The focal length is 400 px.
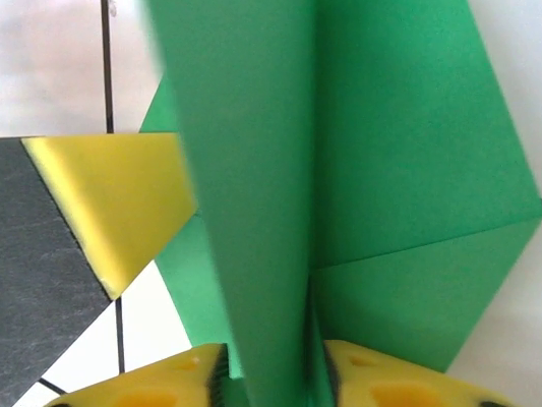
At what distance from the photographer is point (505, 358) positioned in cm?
8.2

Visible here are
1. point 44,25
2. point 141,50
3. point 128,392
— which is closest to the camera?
point 128,392

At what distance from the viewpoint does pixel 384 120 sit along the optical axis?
8.3cm

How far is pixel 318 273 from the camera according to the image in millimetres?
94

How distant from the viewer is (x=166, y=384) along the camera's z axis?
69mm

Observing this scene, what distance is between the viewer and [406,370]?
0.238 feet

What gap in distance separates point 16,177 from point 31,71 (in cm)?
11.5

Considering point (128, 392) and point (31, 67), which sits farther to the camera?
point (31, 67)

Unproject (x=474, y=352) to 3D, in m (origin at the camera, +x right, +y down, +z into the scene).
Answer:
(0.044, 0.032, 0.085)

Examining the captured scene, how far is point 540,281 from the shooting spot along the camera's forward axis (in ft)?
0.255

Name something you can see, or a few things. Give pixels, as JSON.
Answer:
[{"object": "paper", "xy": [264, 221]}]

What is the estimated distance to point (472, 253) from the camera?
0.259 feet

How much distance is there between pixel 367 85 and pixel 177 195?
47mm

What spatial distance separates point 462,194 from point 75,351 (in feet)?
0.536

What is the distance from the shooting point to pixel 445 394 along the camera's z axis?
0.213 ft

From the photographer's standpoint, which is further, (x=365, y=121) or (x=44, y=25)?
(x=44, y=25)

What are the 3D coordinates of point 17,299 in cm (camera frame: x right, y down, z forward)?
(-4.9, 1.8, 7.5)
